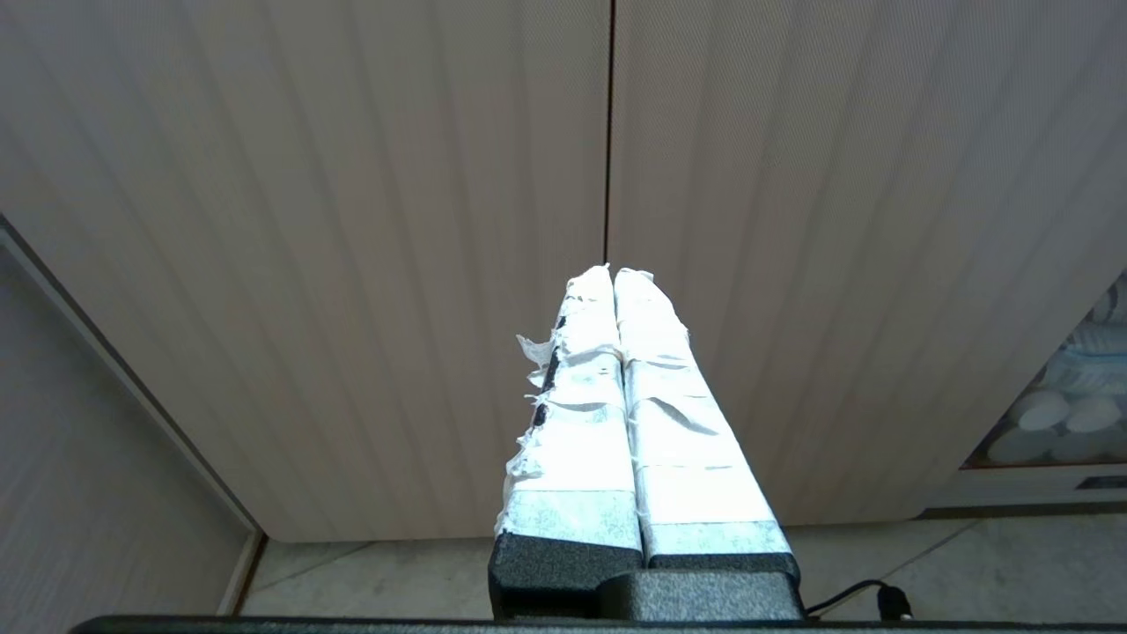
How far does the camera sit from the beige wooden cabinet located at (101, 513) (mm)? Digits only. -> 536
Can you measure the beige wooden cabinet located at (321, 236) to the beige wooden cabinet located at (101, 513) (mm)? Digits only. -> 384
